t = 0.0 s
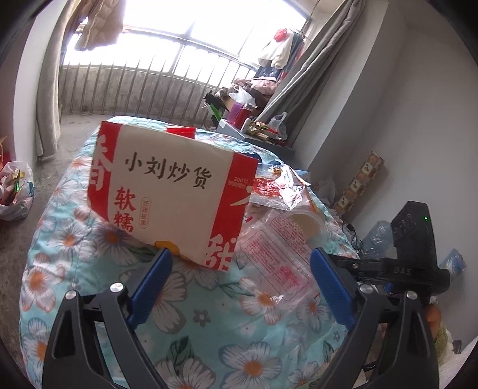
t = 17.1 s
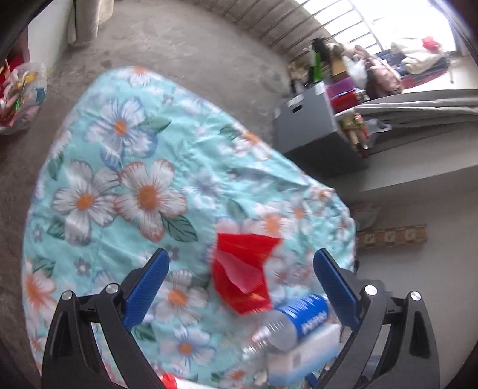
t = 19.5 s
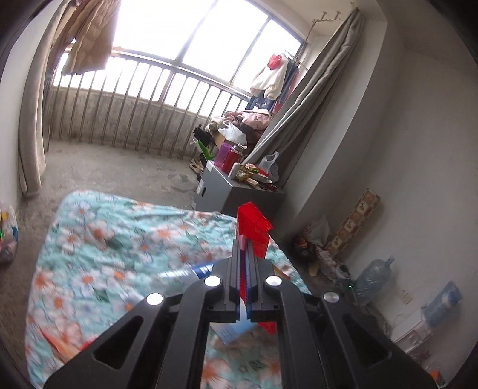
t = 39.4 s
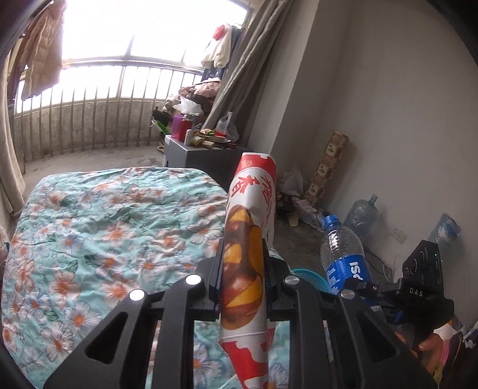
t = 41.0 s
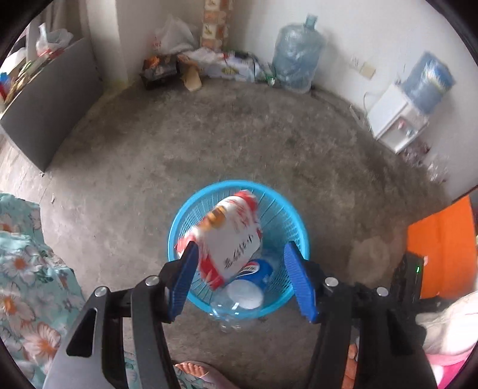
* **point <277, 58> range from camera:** 782 millimeters
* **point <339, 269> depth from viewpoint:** 531 millimeters
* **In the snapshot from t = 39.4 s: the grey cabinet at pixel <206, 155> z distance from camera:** 1172 millimeters
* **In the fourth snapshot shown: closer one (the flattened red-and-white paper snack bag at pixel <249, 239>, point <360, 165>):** the flattened red-and-white paper snack bag at pixel <249, 239>
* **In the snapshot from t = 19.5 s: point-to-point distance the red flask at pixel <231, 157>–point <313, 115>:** 844 millimeters
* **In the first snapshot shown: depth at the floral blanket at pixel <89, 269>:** 132 millimeters
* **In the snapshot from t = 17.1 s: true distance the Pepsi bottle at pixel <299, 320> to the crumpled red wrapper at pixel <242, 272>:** 105 millimeters
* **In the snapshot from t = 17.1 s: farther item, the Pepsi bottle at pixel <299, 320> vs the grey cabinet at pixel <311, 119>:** the grey cabinet
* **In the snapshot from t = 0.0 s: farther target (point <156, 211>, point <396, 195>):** point <396, 195>
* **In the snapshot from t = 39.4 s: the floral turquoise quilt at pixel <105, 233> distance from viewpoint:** 289 millimeters
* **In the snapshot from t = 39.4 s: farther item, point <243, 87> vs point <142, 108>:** point <142, 108>
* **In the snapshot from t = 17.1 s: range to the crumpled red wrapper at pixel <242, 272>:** 170 millimeters
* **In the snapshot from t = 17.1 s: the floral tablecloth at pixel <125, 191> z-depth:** 143 millimeters
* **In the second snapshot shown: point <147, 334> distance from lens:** 130 millimeters
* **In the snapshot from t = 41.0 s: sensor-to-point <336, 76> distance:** 879 millimeters
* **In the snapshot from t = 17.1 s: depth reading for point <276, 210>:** 233 millimeters
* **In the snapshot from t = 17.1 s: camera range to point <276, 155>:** 250 millimeters
